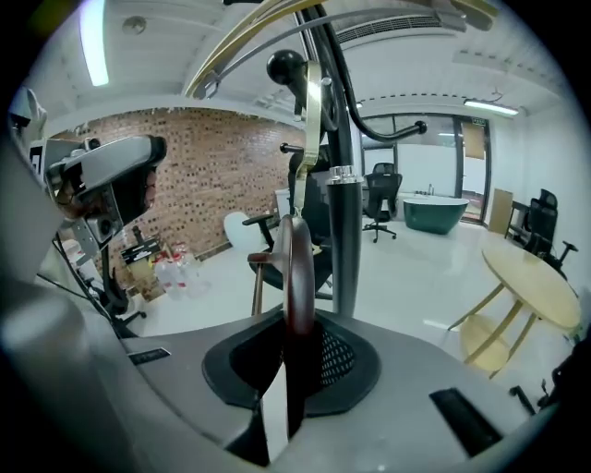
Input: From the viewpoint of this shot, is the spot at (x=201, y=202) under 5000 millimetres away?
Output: Yes
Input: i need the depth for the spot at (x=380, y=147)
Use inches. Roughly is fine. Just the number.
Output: 157
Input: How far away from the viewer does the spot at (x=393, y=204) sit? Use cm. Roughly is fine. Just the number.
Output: 210
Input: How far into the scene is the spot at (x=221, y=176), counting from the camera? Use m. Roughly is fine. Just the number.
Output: 2.95
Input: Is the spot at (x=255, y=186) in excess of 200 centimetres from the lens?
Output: Yes
